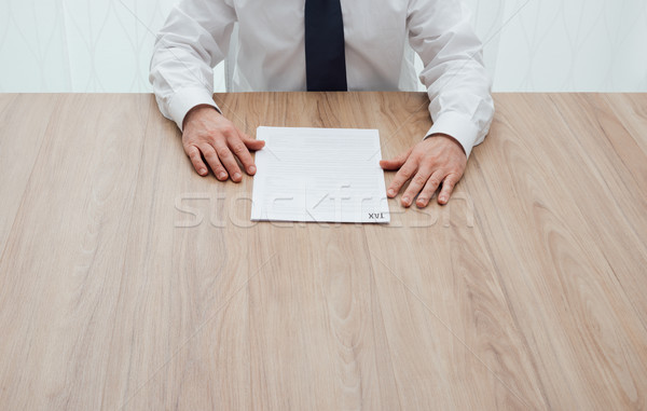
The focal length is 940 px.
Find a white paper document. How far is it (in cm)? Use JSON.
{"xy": [319, 176], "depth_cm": 154.0}
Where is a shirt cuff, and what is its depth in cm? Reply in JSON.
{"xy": [456, 129], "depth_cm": 158.7}
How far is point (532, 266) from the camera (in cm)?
138.5
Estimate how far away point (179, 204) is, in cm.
146.5
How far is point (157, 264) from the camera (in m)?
1.362
